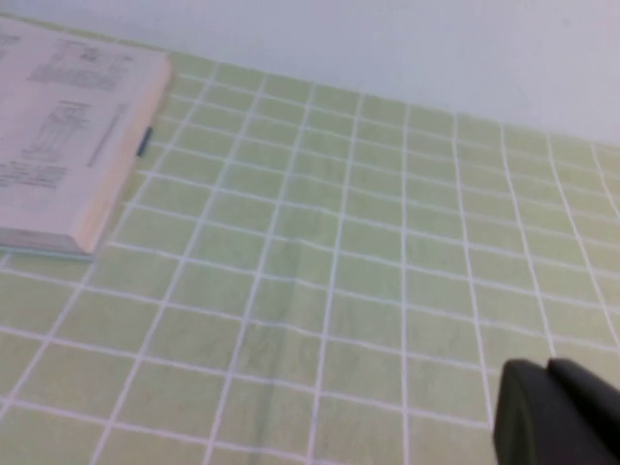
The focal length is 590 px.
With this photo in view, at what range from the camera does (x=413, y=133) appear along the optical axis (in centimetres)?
56.5

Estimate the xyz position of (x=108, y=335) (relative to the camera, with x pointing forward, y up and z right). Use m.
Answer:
(0.327, -0.050, -0.110)

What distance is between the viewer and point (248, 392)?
318 millimetres

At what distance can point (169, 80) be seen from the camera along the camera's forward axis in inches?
21.29

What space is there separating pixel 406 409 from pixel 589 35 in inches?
16.23

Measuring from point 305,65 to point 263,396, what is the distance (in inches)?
14.87

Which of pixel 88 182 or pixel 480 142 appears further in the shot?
pixel 480 142

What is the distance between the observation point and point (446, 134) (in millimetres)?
575

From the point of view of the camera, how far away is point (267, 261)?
39.7cm

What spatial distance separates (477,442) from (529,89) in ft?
1.28

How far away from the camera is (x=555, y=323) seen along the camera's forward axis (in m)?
0.41

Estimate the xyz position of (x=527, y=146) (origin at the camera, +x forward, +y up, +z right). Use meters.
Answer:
(0.588, 0.098, 0.218)

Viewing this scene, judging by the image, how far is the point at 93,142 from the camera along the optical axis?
42.3cm

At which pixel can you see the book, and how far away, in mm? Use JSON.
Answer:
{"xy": [68, 125], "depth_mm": 429}

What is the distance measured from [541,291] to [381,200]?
0.14 m

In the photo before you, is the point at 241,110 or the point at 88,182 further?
the point at 241,110

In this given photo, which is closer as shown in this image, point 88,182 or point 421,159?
point 88,182

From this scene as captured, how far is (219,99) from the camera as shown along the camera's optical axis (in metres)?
0.54
